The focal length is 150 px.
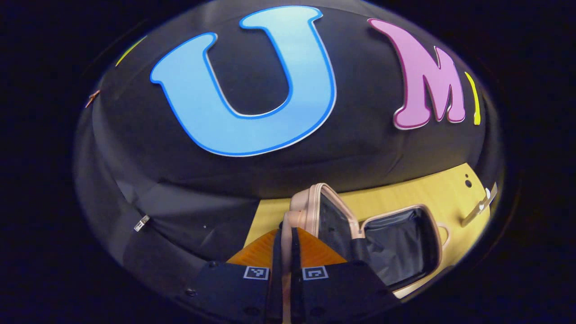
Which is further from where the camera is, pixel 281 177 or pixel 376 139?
pixel 281 177

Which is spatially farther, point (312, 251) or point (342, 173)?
point (342, 173)

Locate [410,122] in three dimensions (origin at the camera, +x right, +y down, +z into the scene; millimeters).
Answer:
(267, -107, 229)

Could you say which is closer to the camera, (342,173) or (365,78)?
(365,78)

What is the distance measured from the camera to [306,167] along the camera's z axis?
371 millimetres

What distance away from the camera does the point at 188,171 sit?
0.366 m

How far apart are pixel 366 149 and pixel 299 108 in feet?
0.657

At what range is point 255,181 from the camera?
1.384ft

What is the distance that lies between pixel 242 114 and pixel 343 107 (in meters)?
0.184

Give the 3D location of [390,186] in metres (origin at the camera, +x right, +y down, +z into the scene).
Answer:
(0.353, 0.087, 0.427)

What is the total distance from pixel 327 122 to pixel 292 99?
8.9 cm

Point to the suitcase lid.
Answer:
[315,211]

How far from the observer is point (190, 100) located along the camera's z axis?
0.638ft

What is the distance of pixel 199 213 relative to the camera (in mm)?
464

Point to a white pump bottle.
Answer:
(479, 208)

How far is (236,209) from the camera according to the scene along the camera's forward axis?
52.6cm

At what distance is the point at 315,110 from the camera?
9.19 inches

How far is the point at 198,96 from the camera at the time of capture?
193 millimetres

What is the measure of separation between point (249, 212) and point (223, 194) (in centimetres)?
12.7
